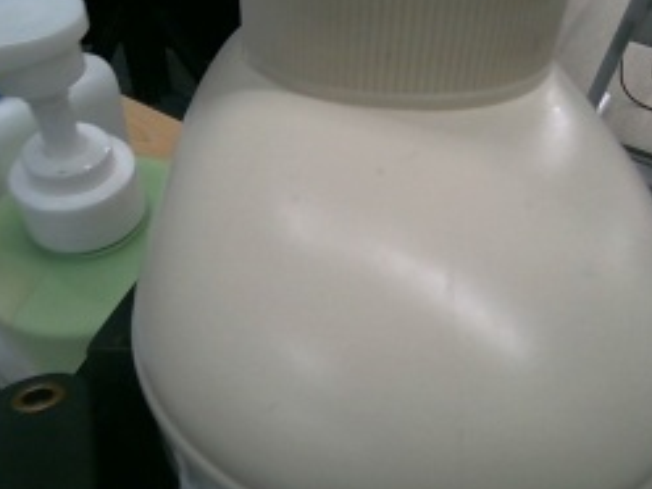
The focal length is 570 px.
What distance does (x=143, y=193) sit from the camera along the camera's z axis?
176 millimetres

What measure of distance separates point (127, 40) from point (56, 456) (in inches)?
63.70

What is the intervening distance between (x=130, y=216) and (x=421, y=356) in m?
0.13

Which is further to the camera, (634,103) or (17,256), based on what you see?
(634,103)

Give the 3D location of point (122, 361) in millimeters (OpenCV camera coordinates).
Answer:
(-27, 16, 76)

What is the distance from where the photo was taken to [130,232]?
170 mm

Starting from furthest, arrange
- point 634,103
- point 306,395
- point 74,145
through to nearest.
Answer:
point 634,103 > point 74,145 > point 306,395

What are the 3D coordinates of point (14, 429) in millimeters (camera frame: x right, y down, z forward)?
(-36, 21, 64)

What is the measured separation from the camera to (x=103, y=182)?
15.9cm

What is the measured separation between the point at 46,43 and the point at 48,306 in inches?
2.76

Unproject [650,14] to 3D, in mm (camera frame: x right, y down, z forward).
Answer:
(770, -546, 1365)

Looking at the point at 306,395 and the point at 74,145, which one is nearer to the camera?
the point at 306,395

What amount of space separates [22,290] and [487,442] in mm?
147

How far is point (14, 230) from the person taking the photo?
6.77 inches

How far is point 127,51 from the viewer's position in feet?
5.00

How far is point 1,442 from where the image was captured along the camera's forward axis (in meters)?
0.06

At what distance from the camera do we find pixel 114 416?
76 millimetres

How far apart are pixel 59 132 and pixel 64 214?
0.02 m

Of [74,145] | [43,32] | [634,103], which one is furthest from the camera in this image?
[634,103]

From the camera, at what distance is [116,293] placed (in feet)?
0.53

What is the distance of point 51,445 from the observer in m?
0.06

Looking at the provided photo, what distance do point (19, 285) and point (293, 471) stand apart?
136 millimetres

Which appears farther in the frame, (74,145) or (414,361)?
(74,145)
